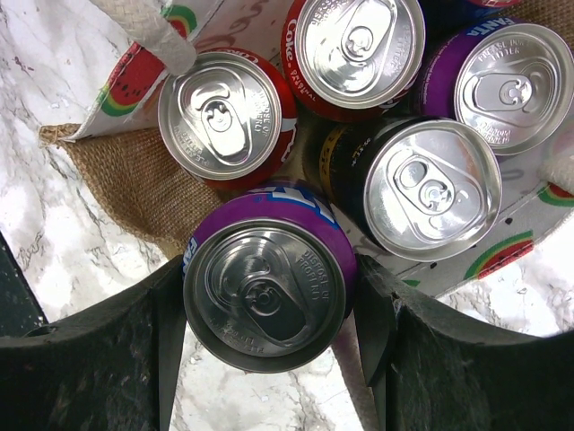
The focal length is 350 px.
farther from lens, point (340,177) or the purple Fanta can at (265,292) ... point (340,177)
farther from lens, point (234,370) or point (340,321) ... point (234,370)
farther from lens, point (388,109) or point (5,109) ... point (5,109)
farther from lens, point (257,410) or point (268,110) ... point (257,410)
